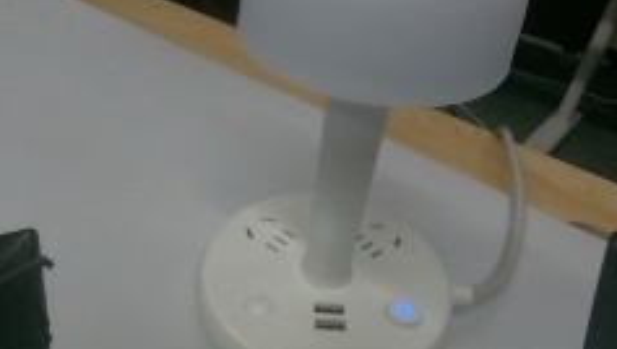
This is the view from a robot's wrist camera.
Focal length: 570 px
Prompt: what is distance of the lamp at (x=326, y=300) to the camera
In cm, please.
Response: The depth is 24.9 centimeters.

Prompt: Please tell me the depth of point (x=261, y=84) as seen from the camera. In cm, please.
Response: It's roughly 45.7 centimeters from the lens.

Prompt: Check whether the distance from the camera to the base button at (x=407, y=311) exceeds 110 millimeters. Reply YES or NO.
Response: YES.

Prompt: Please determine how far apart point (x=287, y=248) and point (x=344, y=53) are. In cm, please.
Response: roughly 13.3 centimeters

